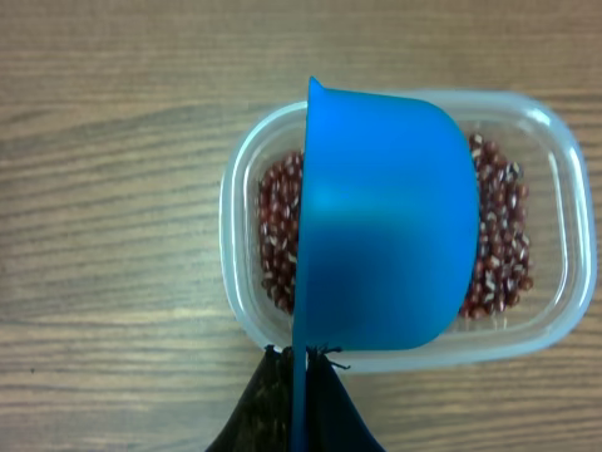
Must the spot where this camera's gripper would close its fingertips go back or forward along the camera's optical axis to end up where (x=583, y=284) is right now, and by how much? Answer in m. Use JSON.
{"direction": "forward", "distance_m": 0.076}

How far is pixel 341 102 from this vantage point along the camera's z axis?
0.109 metres

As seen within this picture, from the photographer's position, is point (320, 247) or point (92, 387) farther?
point (92, 387)

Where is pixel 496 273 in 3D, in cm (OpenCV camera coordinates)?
(9.6, 2.3, 19.8)

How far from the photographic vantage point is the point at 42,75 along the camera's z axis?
23.7 centimetres

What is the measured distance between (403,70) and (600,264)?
172 mm

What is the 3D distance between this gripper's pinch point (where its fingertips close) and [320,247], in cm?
3.0

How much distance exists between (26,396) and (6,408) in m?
0.012

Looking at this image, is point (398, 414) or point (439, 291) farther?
point (398, 414)

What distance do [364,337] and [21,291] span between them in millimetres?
211

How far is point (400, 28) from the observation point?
25.3cm

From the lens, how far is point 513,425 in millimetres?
239

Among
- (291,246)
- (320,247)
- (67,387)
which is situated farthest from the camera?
(67,387)

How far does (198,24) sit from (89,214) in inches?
5.11

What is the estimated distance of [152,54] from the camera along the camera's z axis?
0.242 meters

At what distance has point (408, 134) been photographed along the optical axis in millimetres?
104

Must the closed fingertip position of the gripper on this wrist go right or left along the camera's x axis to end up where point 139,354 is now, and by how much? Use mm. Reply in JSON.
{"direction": "left", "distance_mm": 92}

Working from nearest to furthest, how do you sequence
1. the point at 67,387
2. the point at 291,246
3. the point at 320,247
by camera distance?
the point at 320,247 < the point at 291,246 < the point at 67,387

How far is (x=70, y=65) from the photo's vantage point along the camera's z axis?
238mm

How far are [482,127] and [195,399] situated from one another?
8.35 inches

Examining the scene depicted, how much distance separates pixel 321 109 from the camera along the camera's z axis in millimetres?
106

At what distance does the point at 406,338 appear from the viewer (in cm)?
10.9

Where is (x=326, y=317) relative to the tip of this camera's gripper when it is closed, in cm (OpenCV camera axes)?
(0.6, -1.1, 0.8)

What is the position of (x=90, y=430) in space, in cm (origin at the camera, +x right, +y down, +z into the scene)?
(-11.7, 11.3, 22.6)

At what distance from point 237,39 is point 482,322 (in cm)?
20.8

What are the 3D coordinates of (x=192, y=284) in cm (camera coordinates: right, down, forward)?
(-6.2, 3.3, 23.4)

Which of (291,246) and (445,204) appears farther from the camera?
(291,246)
